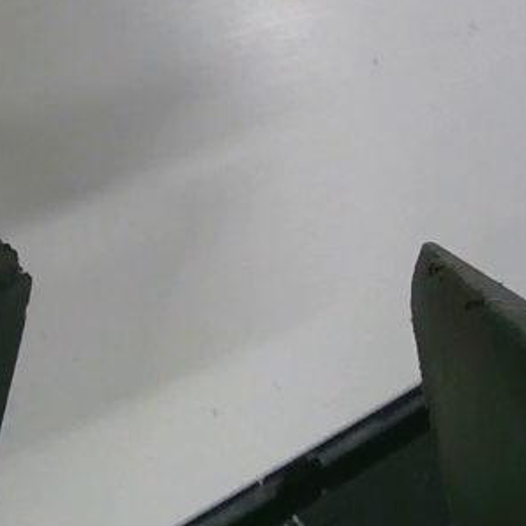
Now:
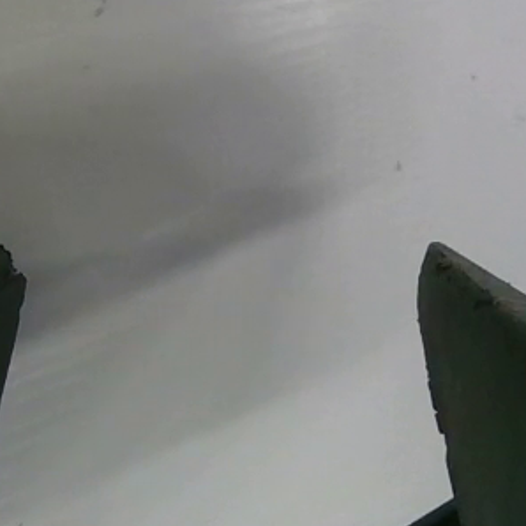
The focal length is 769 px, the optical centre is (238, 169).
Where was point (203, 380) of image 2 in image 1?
[220, 239]
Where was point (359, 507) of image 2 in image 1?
[350, 374]
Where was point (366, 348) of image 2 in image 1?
[352, 223]
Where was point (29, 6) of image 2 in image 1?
out of view
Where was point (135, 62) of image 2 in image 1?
out of view
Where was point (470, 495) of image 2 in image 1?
on the gripper
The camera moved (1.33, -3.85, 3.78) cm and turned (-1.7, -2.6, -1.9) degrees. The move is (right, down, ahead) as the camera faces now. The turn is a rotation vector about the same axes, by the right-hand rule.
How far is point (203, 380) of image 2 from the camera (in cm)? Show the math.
Match in image 1: (220, 239)
Lens distortion: small
Corrected for the turn = (220, 239) rotated by (1.7, 2.6, 1.9) degrees = (253, 216)
Shift in y = 216 - 380 = -164 px
Pixels from centre = 216 - 169 = 47 px
Depth = (focal length × move down - pixels from centre × move ahead) / shift = (769 × (-3.85) - 47 × 3.78) / (-164) = (-2960.65 - 177.66) / (-164) = -3138.31 / (-164) = 19.1 cm
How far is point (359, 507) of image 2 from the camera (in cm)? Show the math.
Match in image 1: (350, 374)
Lens distortion: small
Corrected for the turn = (350, 374) rotated by (1.7, 2.6, 1.9) degrees = (378, 355)
Shift in y = 355 - 507 = -152 px
Pixels from centre = 355 - 169 = 186 px
Depth = (focal length × move down - pixels from centre × move ahead) / shift = (769 × (-3.85) - 186 × 3.78) / (-152) = (-2960.65 - 703.08) / (-152) = -3663.73 / (-152) = 24.1 cm
